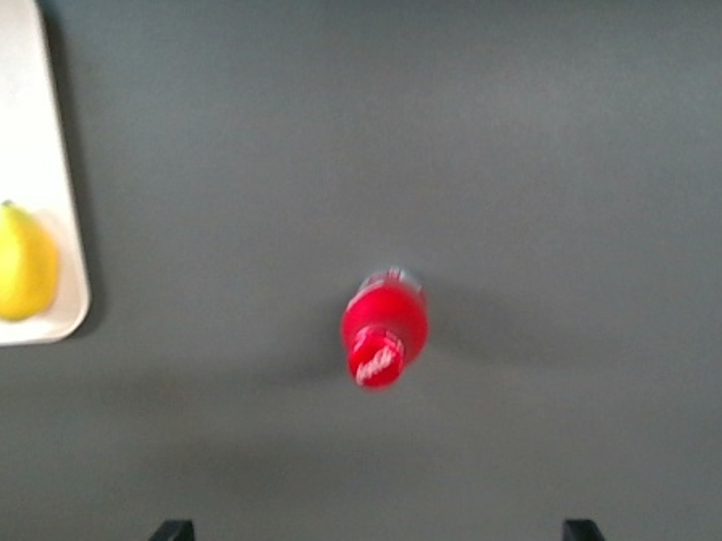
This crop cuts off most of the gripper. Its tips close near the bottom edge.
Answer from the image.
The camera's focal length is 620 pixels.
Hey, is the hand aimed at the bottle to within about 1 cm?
no
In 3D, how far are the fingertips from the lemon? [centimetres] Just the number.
37.8
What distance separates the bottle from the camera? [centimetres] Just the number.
34.4
